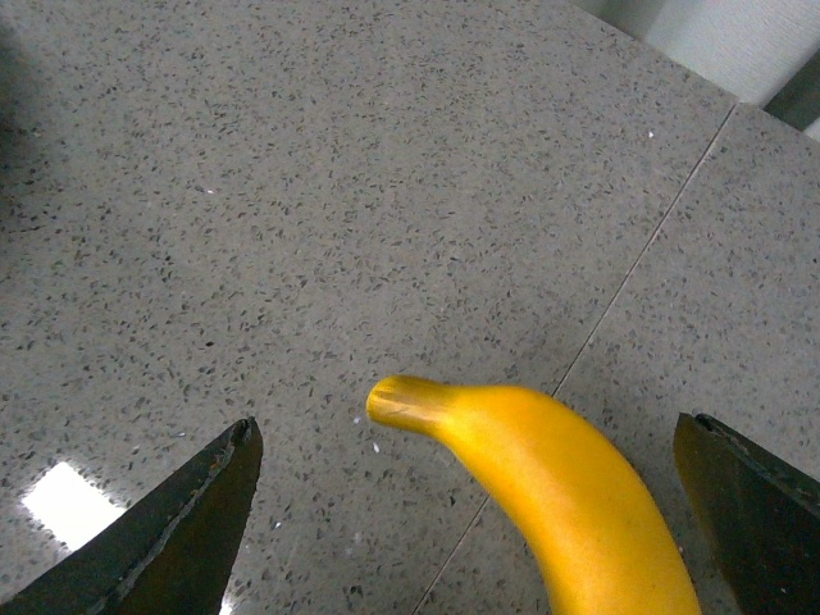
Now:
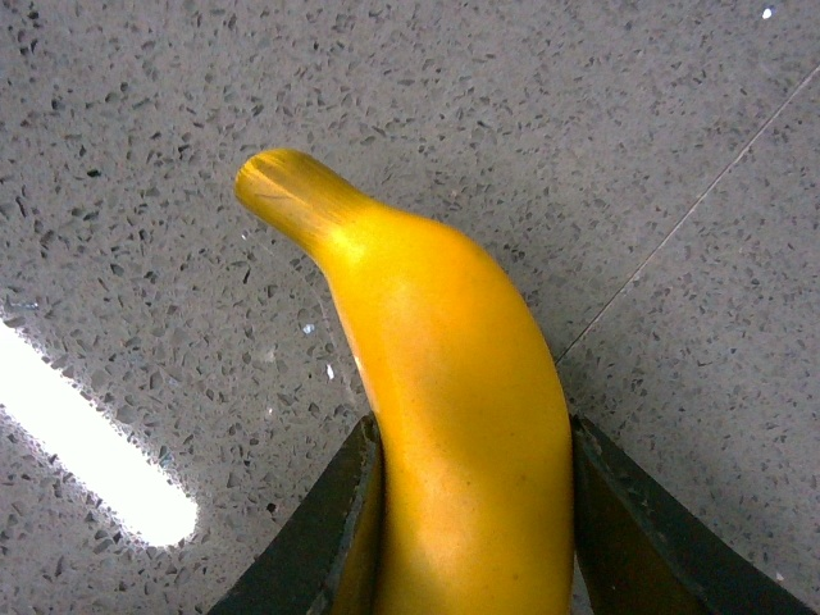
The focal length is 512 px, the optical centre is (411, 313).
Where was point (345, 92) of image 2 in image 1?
[357, 260]
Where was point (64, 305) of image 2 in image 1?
[201, 430]
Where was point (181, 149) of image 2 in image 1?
[260, 318]
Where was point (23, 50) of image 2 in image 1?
[164, 279]
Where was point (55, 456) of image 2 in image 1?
hidden
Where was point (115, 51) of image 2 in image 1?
[215, 267]
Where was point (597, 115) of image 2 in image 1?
[534, 235]
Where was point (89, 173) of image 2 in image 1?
[206, 344]
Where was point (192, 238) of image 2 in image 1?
[274, 373]
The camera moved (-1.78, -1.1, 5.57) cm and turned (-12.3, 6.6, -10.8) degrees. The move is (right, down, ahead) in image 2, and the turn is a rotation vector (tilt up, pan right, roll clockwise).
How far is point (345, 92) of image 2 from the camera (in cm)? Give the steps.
Same point in image 1: (357, 260)
Lens distortion: small
Corrected for the turn = (357, 260) rotated by (12.3, -6.6, 10.8) degrees = (315, 127)
Parallax in y = 127 - 92 = 35 px
Pixels from centre = 127 - 313 = -186 px
Depth = (focal length × move down - pixels from centre × move ahead) / parallax = (512 × (-1.1) - (-186) × 5.57) / 35 = (-563.2 - (-1036.02)) / 35 = 472.82 / 35 = 13.5 cm
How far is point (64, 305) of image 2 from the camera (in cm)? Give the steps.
Same point in image 1: (201, 430)
Lens distortion: small
Corrected for the turn = (201, 430) rotated by (12.3, -6.6, 10.8) degrees = (124, 274)
Parallax in x = 124 - 64 = 60 px
Pixels from centre = 124 - 411 = -287 px
Depth = (focal length × move right - pixels from centre × move ahead) / parallax = (512 × (-1.78) - (-287) × 5.57) / 60 = (-911.36 - (-1598.59)) / 60 = 687.23 / 60 = 11.5 cm
